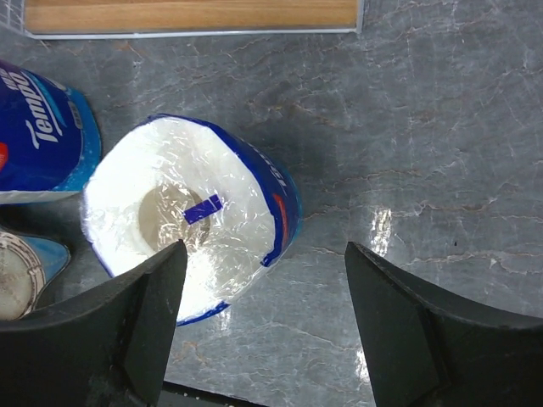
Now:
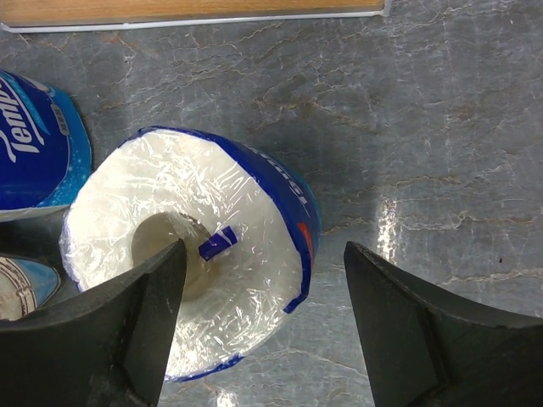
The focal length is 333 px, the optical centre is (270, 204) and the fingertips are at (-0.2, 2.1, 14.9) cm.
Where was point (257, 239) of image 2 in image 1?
[239, 205]
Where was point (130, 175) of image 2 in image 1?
[139, 153]
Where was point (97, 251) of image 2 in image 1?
[109, 216]
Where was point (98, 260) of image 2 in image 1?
[110, 223]
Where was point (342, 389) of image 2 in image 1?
[318, 359]
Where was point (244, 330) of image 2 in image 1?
[229, 280]
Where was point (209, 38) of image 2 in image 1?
[208, 48]
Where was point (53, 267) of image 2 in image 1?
[64, 244]
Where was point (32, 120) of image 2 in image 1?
[53, 114]
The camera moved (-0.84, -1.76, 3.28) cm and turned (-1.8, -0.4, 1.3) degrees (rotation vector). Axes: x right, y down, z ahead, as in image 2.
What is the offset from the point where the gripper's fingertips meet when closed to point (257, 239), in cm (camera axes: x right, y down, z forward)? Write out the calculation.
Same point in image 1: (239, 205)
Lens distortion: small
Corrected for the turn = (239, 205) rotated by (1.8, 0.4, -1.3) degrees = (241, 195)
Shift in y = 195 − 239 = -44 px
Pixels from centre = 195 − 204 = -9 px
Depth = (focal length × move down − pixels from centre × move ahead) / shift = (333 × (-1.76) − (-9) × 3.28) / (-44) = (-586.08 − (-29.52)) / (-44) = -556.56 / (-44) = 12.6 cm
Right of the camera = (x − centre x) × depth / focal length = (257 − 270) × 12.6 / 333 = -0.5 cm
Down from the camera = (y − centre y) × depth / focal length = (239 − 204) × 12.6 / 333 = 1.3 cm
From the fingertips = (right, down, depth) − fingertips = (-0.5, 1.3, 12.6) − (-0.2, 2.1, 14.9) = (-0.3, -0.8, -2.3) cm
Is that point where the fingertips would close? no
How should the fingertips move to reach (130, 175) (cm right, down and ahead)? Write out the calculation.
Same point in image 1: (139, 153)
Lens distortion: small
Corrected for the turn = (139, 153) rotated by (1.8, 0.4, -1.3) degrees = (140, 145)
Shift in y = 145 − 175 = -30 px
Pixels from centre = 145 − 204 = -59 px
Depth = (focal length × move down − pixels from centre × move ahead) / shift = (333 × (-1.76) − (-59) × 3.28) / (-30) = (-586.08 − (-193.52)) / (-30) = -392.56 / (-30) = 13.1 cm
Right of the camera = (x − centre x) × depth / focal length = (130 − 270) × 13.1 / 333 = -5.5 cm
Down from the camera = (y − centre y) × depth / focal length = (175 − 204) × 13.1 / 333 = -1.1 cm
From the fingertips = (right, down, depth) − fingertips = (-5.5, -1.1, 13.1) − (-0.2, 2.1, 14.9) = (-5.3, -3.2, -1.8) cm
Is that point where the fingertips would close? no
